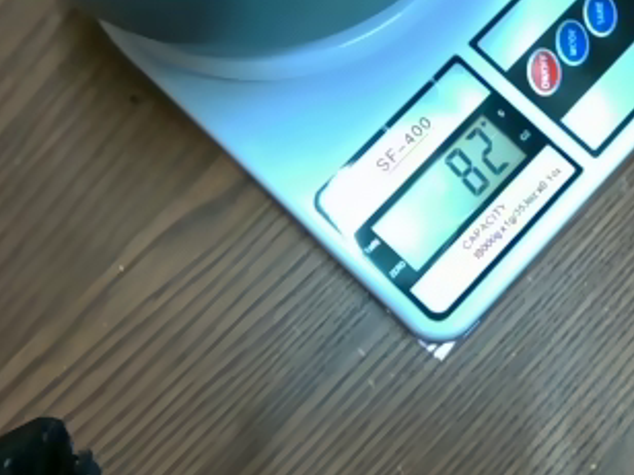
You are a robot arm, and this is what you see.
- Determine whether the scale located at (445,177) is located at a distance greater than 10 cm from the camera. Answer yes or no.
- Yes
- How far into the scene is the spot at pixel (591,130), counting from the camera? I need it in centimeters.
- The camera is 20.4 cm from the spot at pixel (591,130).
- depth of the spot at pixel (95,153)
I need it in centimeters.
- That's 25.1 cm.
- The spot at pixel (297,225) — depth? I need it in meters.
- 0.231 m or so.
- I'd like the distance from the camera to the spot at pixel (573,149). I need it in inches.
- It's 8.0 in away.
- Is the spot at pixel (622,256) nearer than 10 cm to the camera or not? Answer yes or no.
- No
